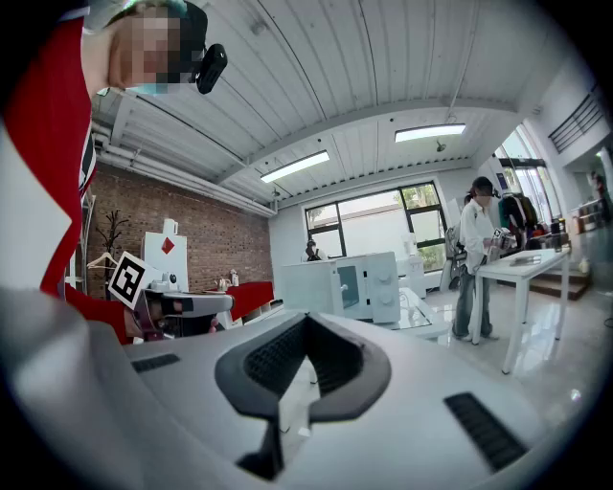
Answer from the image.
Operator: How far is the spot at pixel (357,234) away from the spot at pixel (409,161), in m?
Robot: Looks like 2.152 m.
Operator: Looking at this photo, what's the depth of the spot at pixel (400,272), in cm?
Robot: About 286.1 cm from the camera.
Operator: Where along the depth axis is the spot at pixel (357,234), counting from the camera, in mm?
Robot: That's 3503 mm.
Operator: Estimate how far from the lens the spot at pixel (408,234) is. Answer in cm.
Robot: 273.6 cm from the camera.
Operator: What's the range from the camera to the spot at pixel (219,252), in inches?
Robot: Approximately 102.7 in.
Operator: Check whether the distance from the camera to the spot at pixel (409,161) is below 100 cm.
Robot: no
